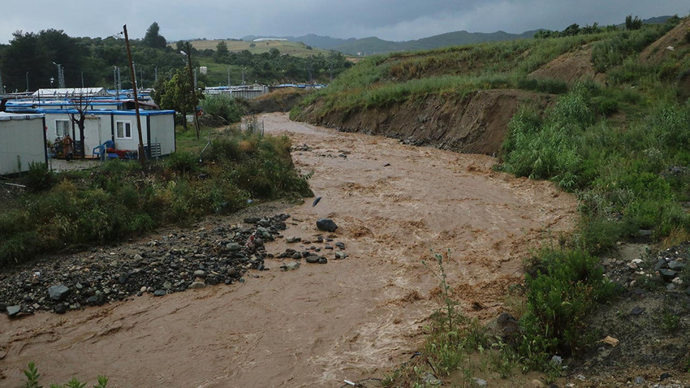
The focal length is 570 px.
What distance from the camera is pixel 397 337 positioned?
1005 centimetres

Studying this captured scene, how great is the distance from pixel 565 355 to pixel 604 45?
85.3ft

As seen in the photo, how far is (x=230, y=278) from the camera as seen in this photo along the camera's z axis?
1295 cm

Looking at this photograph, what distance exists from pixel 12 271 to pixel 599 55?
28072 millimetres

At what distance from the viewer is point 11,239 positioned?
13344mm

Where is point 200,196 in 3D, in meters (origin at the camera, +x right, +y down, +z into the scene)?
(-4.51, 0.06, 17.67)

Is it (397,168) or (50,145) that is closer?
(50,145)

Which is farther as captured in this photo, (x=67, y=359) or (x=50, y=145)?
(x=50, y=145)

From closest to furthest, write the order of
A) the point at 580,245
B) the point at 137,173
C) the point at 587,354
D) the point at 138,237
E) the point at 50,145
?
the point at 587,354 < the point at 580,245 < the point at 138,237 < the point at 137,173 < the point at 50,145

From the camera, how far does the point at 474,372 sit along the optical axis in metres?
8.23

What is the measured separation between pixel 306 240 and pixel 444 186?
7.98 m

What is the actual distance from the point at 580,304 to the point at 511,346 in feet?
4.10

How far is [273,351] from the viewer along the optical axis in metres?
9.73

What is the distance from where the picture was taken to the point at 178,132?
31.2m

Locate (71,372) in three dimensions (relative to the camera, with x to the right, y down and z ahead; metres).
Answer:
(-4.47, 2.93, 9.27)

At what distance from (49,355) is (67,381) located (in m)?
1.21

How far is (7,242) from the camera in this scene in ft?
43.2

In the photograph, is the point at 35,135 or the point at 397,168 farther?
the point at 397,168

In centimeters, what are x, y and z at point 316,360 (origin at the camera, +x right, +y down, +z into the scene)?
(-48, 277, 941)

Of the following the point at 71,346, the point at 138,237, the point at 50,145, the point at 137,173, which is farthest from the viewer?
the point at 50,145

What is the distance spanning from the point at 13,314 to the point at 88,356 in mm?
2401

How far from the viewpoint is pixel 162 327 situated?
35.3 ft

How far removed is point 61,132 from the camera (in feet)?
72.5
